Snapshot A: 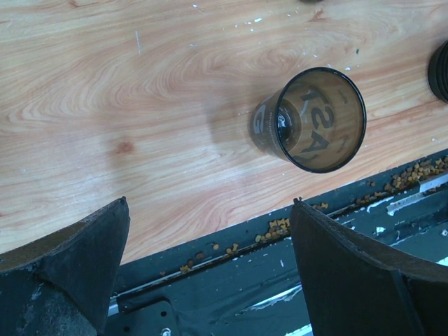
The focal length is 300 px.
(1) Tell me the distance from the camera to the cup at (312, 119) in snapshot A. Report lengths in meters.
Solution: 0.323 m
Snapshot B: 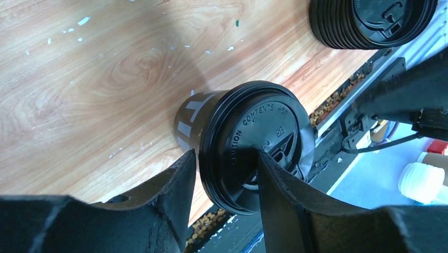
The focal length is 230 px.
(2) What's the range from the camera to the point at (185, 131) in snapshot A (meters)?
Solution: 0.317 m
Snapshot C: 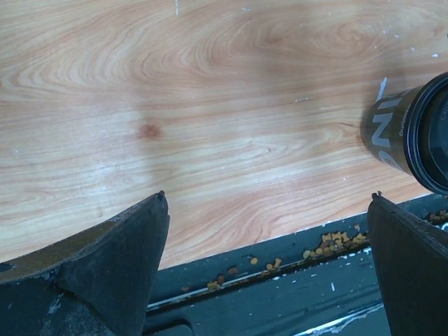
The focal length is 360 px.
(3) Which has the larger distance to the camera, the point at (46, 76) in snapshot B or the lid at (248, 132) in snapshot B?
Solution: The point at (46, 76) in snapshot B
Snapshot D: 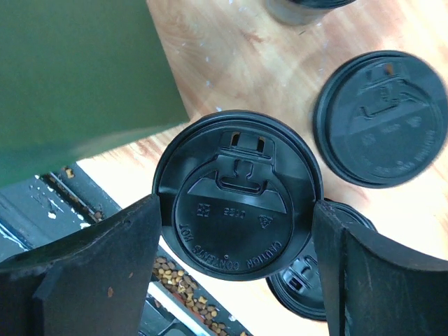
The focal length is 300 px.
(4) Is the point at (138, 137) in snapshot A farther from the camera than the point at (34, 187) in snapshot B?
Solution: Yes
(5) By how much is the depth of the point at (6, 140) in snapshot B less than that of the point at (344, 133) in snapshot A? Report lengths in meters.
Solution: 0.132 m
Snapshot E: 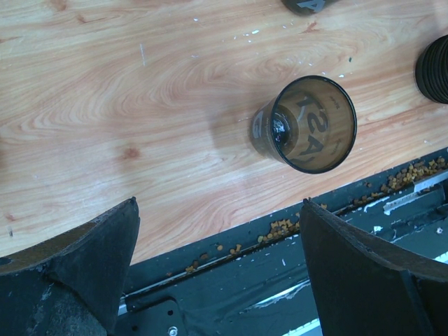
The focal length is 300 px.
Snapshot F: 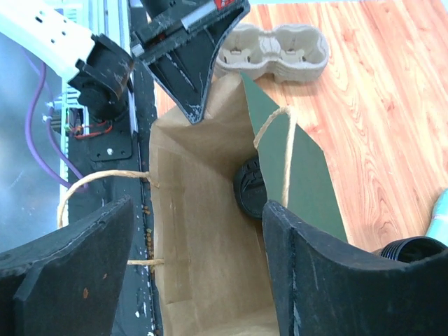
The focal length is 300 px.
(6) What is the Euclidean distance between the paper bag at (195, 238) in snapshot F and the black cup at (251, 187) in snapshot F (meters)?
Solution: 0.121 m
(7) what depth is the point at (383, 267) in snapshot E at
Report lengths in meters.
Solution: 0.074 m
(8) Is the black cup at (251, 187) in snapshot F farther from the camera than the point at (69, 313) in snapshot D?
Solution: Yes
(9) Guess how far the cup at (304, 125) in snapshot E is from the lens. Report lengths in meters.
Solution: 0.350 m
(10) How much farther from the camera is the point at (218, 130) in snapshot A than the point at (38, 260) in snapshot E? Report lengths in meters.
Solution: 0.255 m
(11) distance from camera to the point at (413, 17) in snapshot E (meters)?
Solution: 0.414 m
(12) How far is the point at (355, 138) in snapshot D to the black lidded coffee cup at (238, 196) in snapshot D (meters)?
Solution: 0.090 m
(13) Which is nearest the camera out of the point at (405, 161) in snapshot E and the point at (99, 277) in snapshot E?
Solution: The point at (99, 277) in snapshot E
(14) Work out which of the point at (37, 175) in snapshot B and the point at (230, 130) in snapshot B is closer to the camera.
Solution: The point at (230, 130) in snapshot B
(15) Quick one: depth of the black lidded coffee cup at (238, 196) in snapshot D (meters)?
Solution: 0.143 m
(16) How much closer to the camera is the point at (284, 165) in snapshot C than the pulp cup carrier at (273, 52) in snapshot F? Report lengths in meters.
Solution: 0.209 m
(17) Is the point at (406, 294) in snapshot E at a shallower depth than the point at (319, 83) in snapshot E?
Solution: Yes
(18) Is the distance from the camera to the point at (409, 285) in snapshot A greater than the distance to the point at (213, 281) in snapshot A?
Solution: No
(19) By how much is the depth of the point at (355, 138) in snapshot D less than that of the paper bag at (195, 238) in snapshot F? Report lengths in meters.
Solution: 0.149 m
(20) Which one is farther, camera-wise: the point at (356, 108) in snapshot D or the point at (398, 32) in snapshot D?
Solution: The point at (398, 32) in snapshot D
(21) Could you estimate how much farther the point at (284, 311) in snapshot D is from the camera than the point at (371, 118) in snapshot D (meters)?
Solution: 0.140 m
